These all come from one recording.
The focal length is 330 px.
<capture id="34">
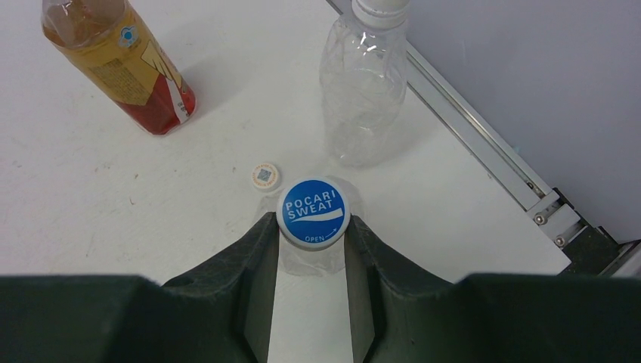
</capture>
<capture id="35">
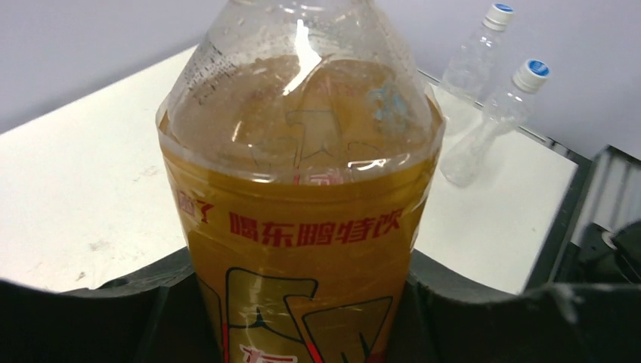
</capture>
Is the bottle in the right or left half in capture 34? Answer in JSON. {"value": "left"}
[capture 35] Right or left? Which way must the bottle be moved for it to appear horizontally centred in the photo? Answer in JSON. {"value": "left"}
